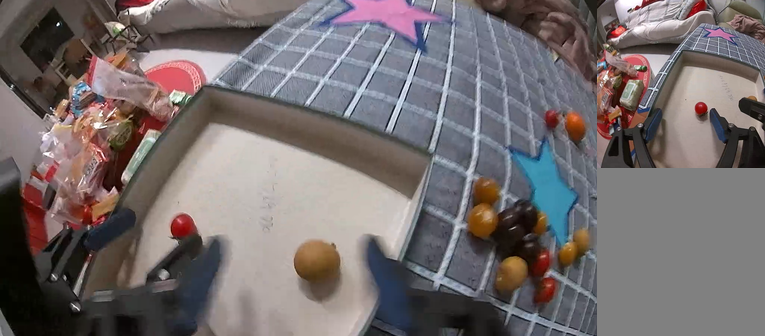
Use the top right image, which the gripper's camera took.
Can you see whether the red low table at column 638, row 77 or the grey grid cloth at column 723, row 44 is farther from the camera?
The red low table

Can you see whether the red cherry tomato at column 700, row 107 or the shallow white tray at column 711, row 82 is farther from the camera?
The shallow white tray

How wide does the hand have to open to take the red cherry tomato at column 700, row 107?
Around 20 mm

